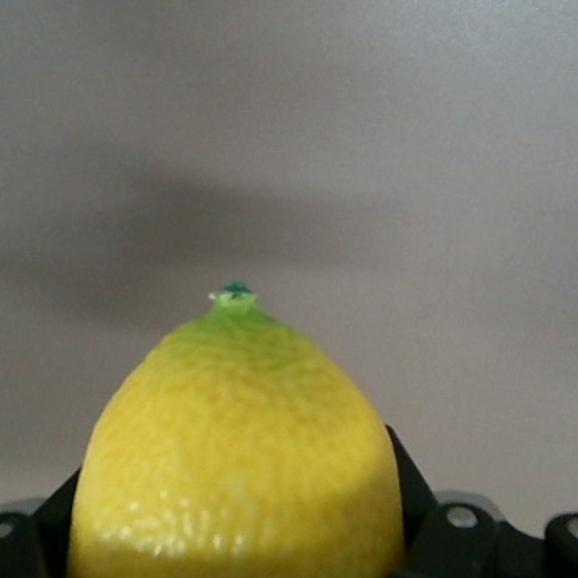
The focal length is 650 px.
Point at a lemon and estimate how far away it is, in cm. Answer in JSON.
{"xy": [238, 490], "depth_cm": 10.0}
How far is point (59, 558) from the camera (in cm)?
11.6
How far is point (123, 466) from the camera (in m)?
0.107
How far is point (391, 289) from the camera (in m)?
0.296
